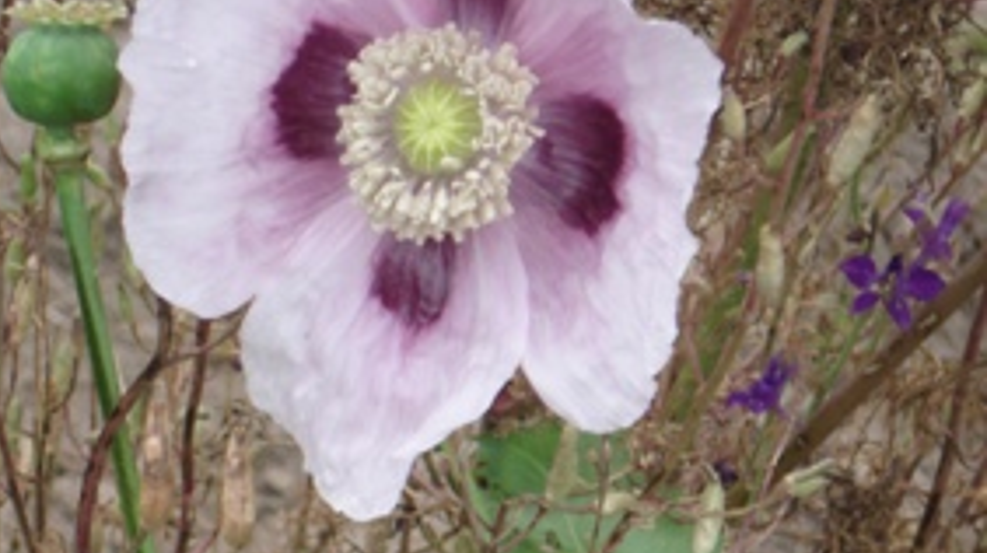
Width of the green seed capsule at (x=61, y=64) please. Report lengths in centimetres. Something like 1.9 centimetres.
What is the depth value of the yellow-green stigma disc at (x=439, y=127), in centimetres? About 69.7 centimetres from the camera.
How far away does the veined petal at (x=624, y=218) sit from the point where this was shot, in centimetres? The veined petal at (x=624, y=218) sits about 68.8 centimetres away.
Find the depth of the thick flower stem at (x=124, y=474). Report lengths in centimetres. Close to 75.2 centimetres.
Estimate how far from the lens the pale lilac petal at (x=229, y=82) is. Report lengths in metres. Close to 0.696 metres.
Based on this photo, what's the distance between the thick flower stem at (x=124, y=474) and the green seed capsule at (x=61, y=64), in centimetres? Best guess: 8.9 centimetres.
